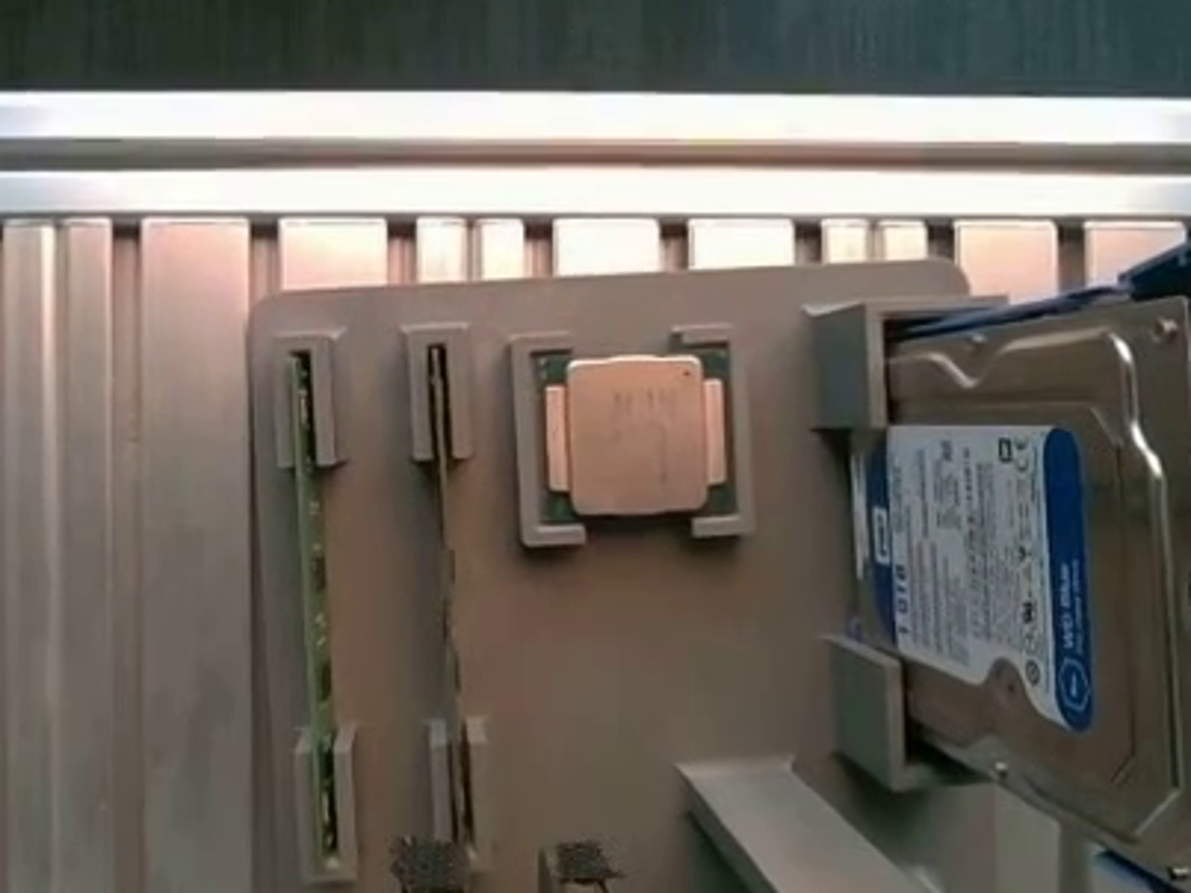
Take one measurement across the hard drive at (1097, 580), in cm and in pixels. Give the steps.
Real size ≈ 10.2 cm
Opposite edges: (1097, 297), (1097, 838)
Size in pixels = 838 - 297 = 541 px
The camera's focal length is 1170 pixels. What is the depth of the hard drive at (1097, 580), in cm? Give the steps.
Depth = focal length · real size / size in pixels = 1170 · 10.2 / 541 = 22.1 cm
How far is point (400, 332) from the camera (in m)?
0.333
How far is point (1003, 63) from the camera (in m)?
1.228
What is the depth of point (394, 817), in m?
0.328
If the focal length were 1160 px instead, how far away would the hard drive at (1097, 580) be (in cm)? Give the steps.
Depth = focal length · real size / size in pixels = 1160 · 10.2 / 541 = 21.9 cm
